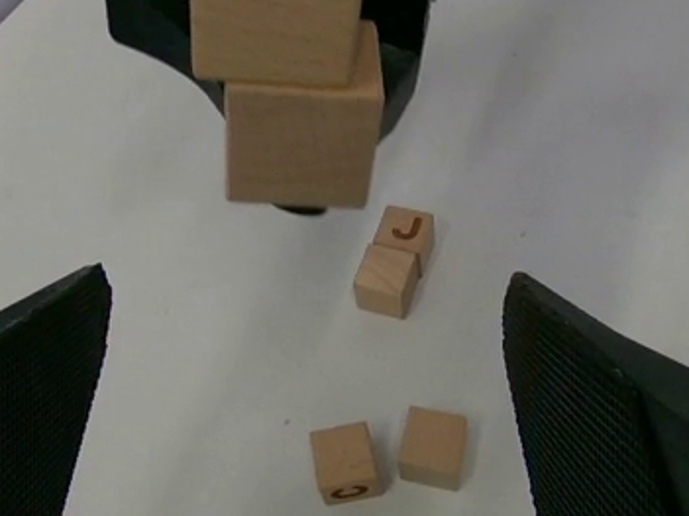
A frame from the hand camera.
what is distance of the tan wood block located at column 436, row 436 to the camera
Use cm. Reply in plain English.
From the lens, the tan wood block located at column 436, row 436 is about 37.9 cm away.
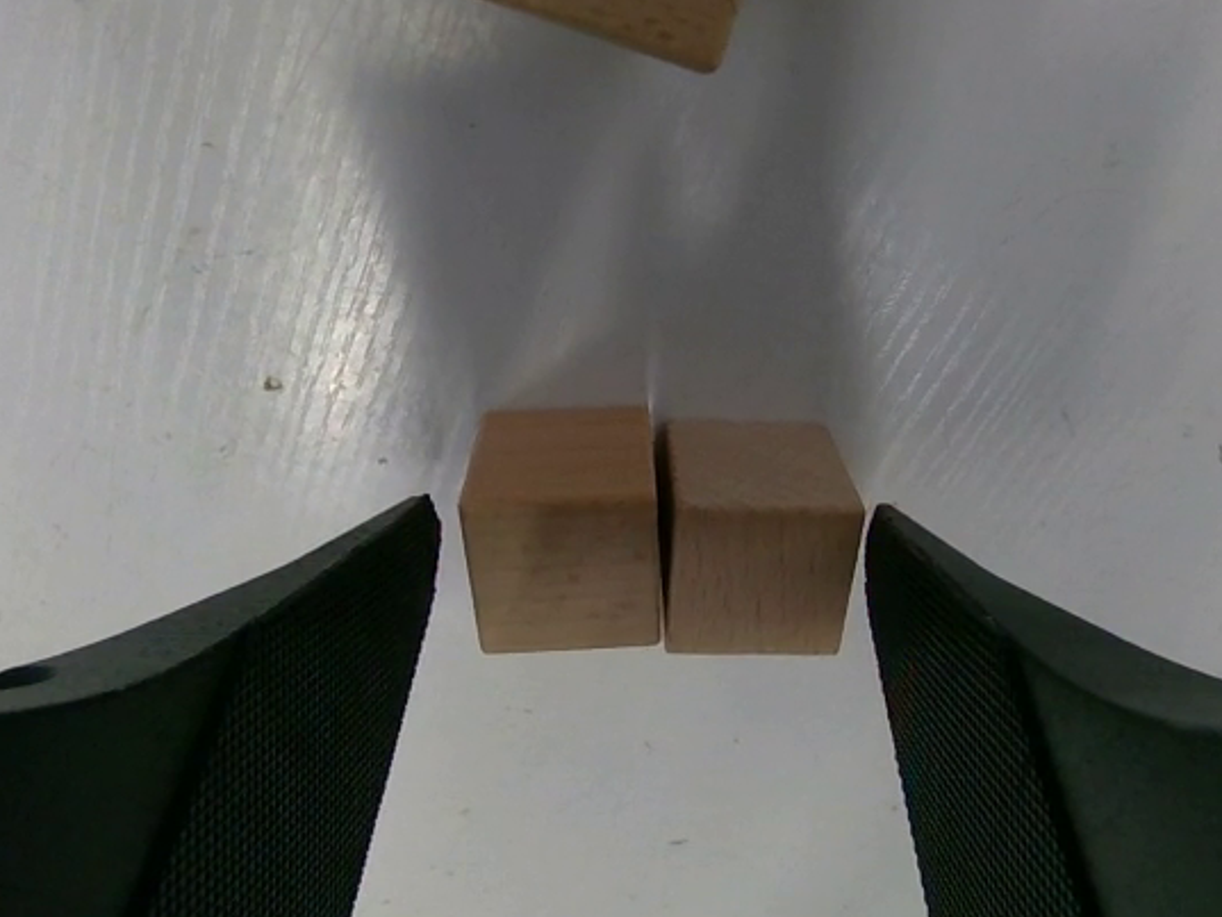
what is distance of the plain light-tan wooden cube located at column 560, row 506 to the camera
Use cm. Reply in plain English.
From the lens, the plain light-tan wooden cube located at column 560, row 506 is about 13.4 cm away.
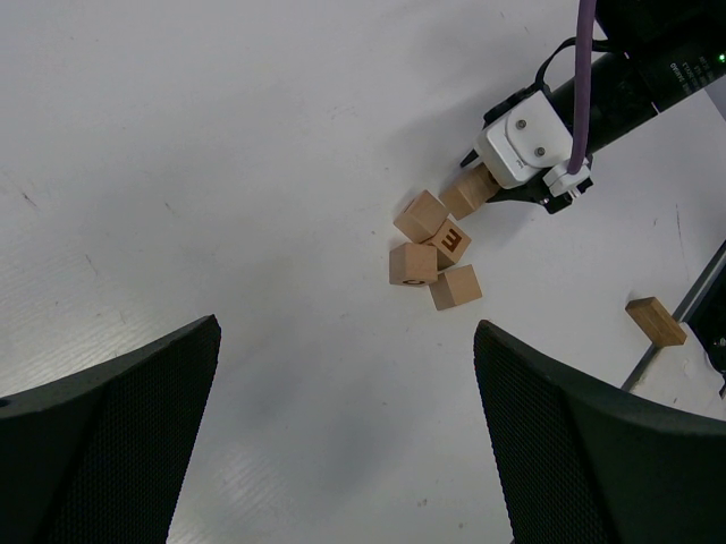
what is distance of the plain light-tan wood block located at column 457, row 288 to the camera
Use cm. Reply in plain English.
From the lens, the plain light-tan wood block located at column 457, row 288 is about 36.9 cm away.
